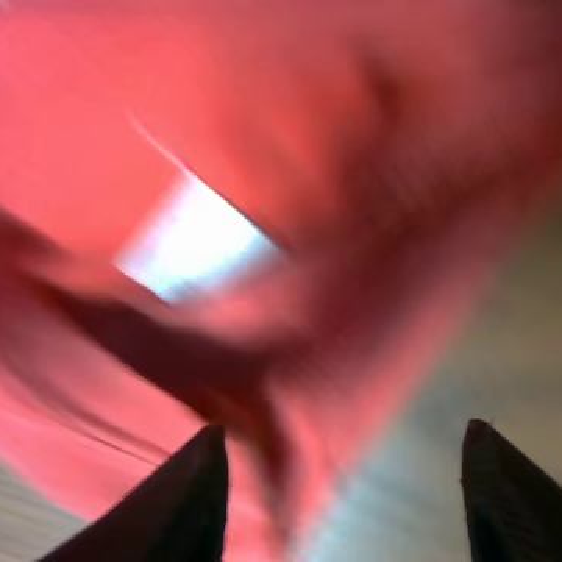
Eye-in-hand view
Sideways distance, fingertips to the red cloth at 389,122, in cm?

right: 1.4 cm

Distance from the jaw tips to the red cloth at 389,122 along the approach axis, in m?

0.090 m

